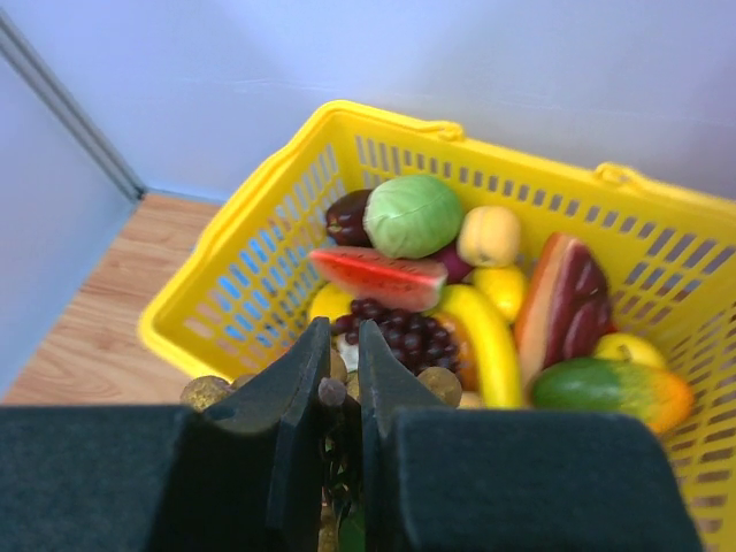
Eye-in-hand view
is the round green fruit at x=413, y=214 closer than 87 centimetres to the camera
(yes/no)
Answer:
yes
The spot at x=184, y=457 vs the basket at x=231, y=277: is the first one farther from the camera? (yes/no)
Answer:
no
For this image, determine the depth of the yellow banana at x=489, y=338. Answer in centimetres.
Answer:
40 centimetres
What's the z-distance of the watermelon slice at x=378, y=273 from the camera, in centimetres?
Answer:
44 centimetres
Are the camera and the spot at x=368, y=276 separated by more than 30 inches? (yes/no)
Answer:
no
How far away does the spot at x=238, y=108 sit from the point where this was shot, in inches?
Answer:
23 inches
